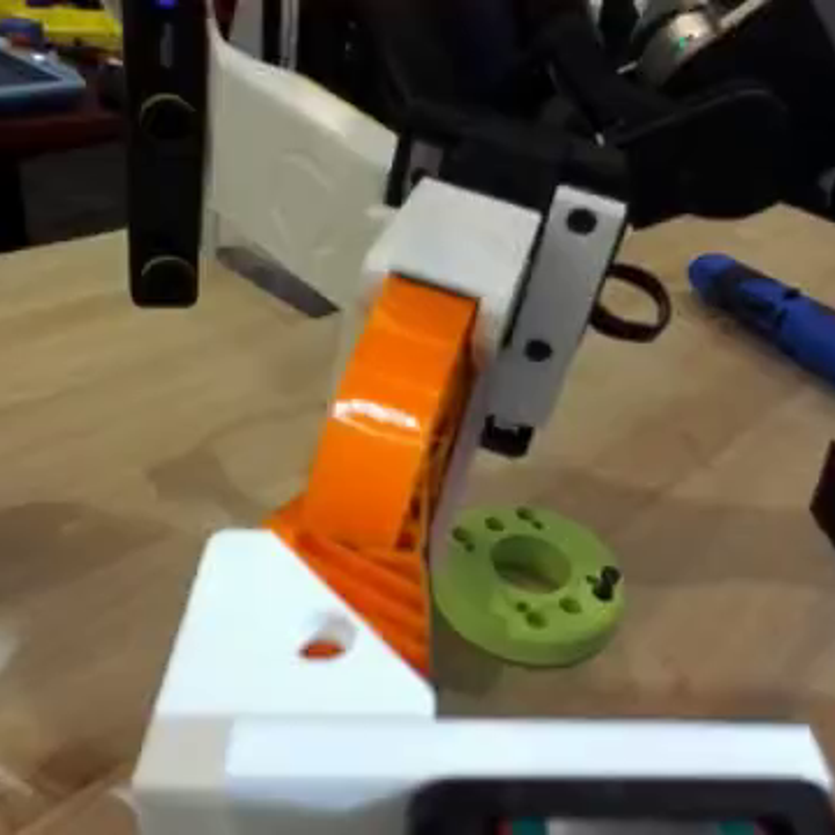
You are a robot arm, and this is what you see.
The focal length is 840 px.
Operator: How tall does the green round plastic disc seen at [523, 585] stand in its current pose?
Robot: 2.1 cm
